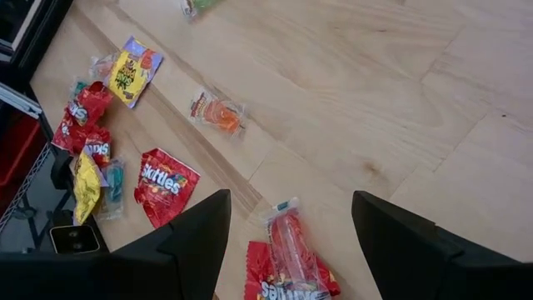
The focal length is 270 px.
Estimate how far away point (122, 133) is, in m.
0.347
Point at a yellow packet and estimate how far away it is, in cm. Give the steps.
Position in the image: (137, 62)
Edges: (117, 95), (147, 47)
Size in pixels = sqrt((147 - 117)^2 + (95 - 47)^2) = 57 px
Physical size: about 7.6 cm
Depth = focal length * physical size / size in pixels = 270 * 7.6 / 57 = 36.0 cm
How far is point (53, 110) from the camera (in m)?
0.458
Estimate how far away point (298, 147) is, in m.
0.223
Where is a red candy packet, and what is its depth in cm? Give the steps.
Position in the image: (169, 179)
Edges: (145, 210), (176, 159)
Size in pixels = sqrt((176 - 145)^2 + (210 - 159)^2) = 60 px
Physical size: about 6.1 cm
Depth = focal length * physical size / size in pixels = 270 * 6.1 / 60 = 27.4 cm
